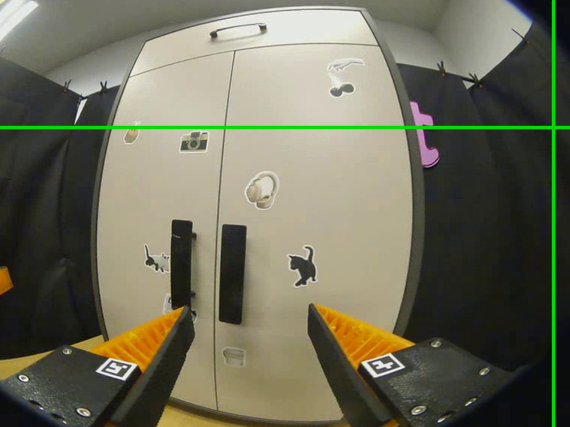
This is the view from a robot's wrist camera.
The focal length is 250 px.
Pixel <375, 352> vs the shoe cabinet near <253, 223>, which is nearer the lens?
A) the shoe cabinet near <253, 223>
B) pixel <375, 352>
B
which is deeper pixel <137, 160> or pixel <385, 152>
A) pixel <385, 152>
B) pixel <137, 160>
B
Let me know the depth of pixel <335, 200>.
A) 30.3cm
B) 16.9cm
A
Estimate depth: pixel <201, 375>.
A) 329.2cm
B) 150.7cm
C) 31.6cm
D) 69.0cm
C
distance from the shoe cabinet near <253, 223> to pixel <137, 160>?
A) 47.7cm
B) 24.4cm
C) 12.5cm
B
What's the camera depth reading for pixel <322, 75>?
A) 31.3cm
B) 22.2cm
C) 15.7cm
A
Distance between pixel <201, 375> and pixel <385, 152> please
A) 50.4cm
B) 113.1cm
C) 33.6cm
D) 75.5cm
A
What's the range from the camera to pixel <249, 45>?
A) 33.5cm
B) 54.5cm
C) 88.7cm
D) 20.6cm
A
